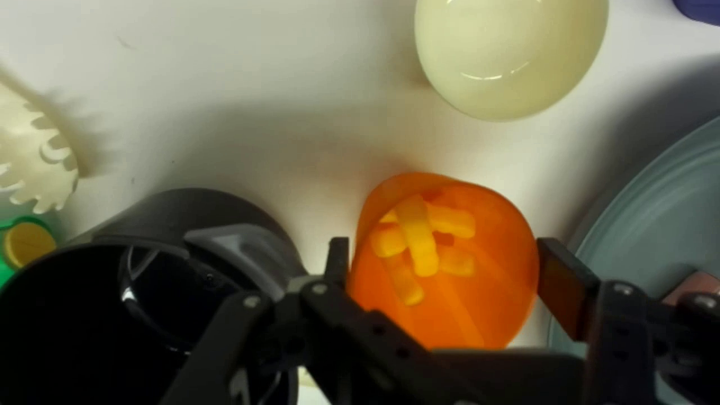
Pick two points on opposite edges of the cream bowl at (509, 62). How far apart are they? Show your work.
Real size ≈ 7.2 cm
Opposite edges: (419, 60), (593, 60)
Size in the image = 593 - 419 = 174 px
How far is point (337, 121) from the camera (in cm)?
21.2
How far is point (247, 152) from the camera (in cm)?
21.4
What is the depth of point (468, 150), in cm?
22.1
